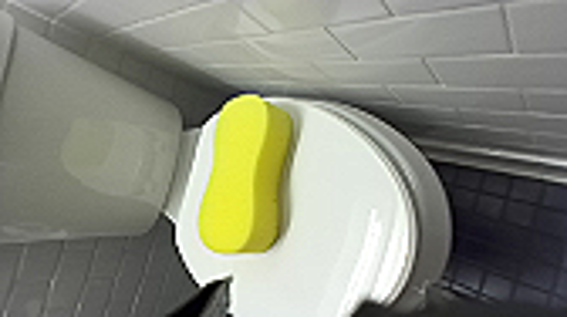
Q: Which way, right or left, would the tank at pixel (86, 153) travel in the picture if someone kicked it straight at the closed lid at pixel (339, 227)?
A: right
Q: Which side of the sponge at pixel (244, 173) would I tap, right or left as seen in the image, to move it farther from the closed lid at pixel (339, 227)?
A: right
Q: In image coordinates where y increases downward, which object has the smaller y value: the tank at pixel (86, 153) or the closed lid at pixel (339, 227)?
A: the tank
